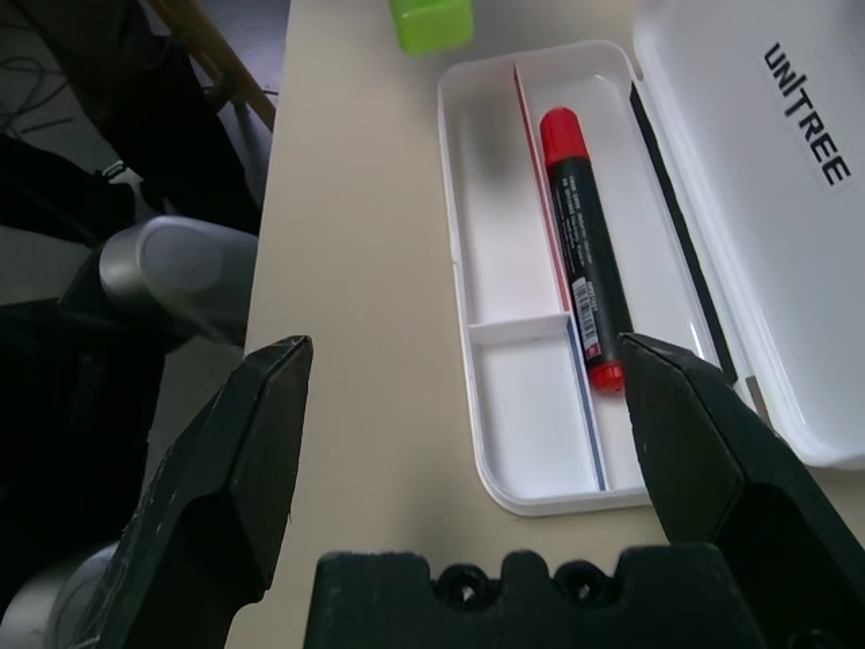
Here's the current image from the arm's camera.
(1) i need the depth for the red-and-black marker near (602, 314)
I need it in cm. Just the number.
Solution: 17.8
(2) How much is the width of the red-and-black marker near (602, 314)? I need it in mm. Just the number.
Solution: 17
